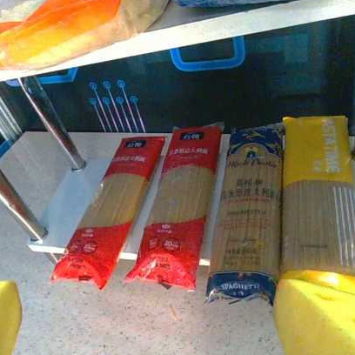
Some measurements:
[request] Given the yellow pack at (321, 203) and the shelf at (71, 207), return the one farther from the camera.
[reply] The shelf.
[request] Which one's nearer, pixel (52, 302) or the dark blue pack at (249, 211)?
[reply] The dark blue pack at (249, 211).
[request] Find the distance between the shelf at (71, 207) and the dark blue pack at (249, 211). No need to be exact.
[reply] ~29 cm.
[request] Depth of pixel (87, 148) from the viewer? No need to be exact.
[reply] ~78 cm.
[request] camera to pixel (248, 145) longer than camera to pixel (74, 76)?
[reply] No.
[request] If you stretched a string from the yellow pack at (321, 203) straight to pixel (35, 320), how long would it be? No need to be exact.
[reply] ~42 cm.
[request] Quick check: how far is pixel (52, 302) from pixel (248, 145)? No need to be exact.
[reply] ~38 cm.
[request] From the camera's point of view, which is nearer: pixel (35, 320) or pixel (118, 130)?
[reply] Pixel (35, 320).
